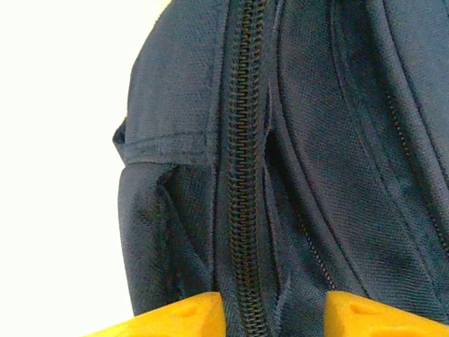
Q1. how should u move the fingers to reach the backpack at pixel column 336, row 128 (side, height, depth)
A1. Right by 2.0 cm, then up by 3.7 cm, then forward by 3.8 cm

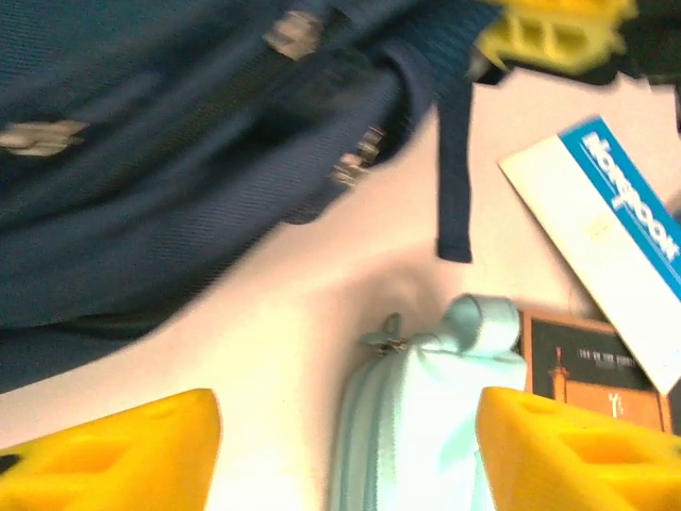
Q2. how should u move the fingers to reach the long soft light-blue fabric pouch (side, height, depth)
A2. Right by 2.8 cm, then down by 9.4 cm, then forward by 6.1 cm

